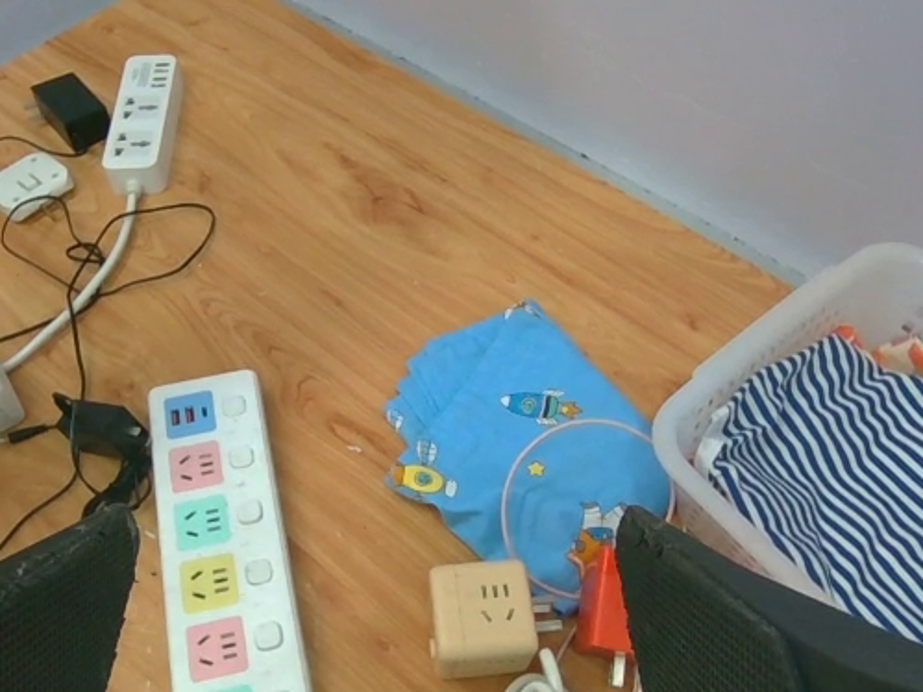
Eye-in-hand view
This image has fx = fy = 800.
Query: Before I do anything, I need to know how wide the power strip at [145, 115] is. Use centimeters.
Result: 5.9 centimeters
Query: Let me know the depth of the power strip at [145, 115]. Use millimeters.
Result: 724 millimeters
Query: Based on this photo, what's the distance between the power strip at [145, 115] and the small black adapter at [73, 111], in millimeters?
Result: 68 millimeters
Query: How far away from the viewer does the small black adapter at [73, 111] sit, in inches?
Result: 28.6 inches
